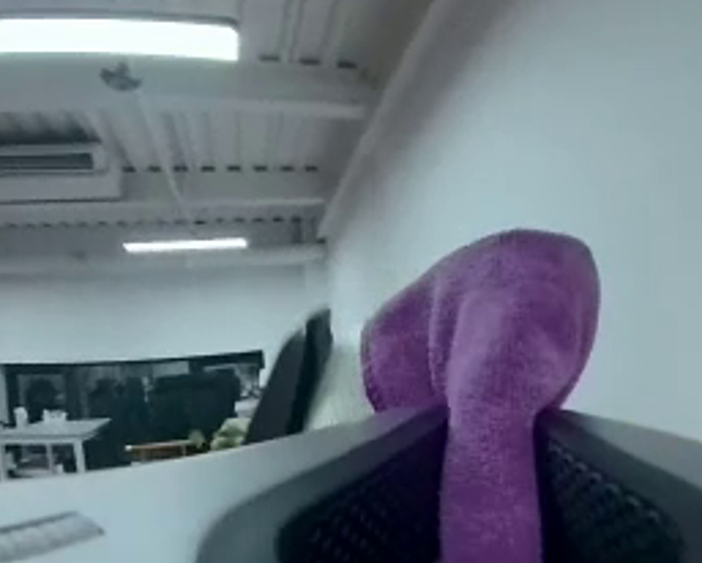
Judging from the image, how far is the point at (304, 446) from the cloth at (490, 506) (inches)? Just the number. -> 1.7
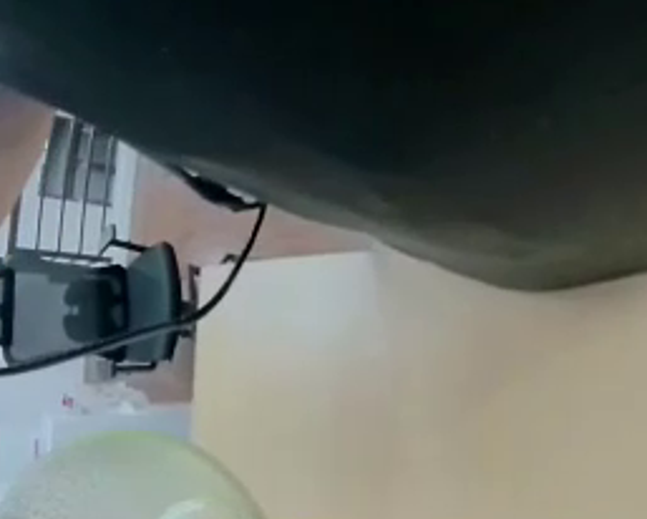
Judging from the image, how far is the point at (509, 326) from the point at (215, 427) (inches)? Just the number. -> 18.3
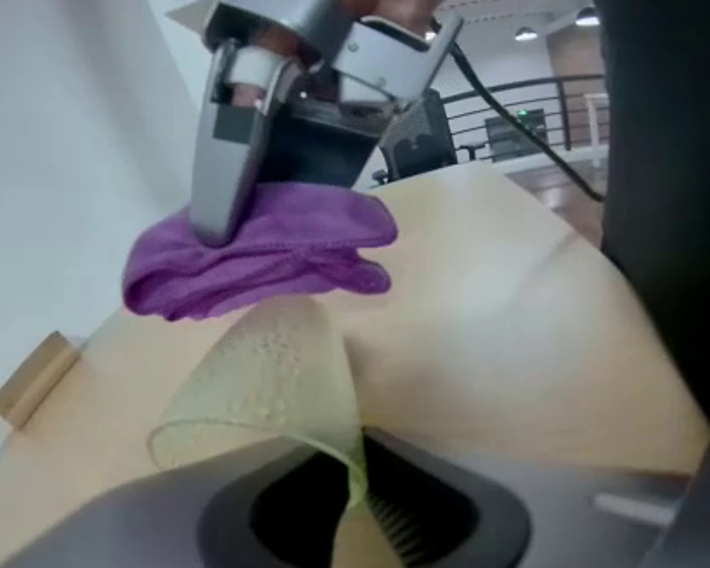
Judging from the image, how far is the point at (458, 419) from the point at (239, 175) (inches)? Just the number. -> 6.4
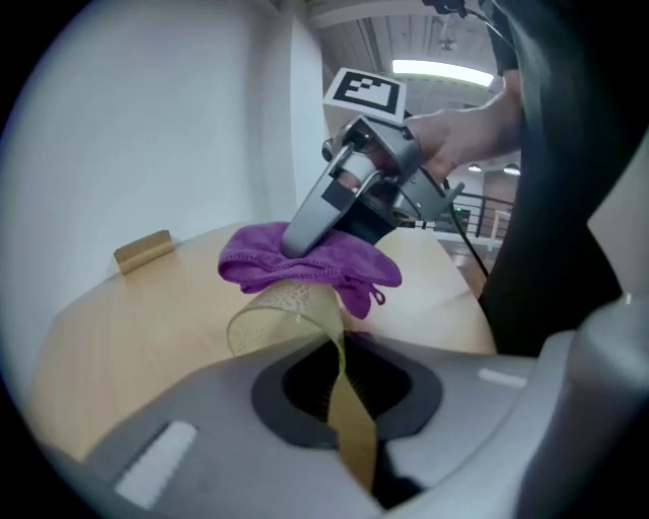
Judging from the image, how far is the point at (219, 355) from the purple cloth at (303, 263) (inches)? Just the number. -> 5.7
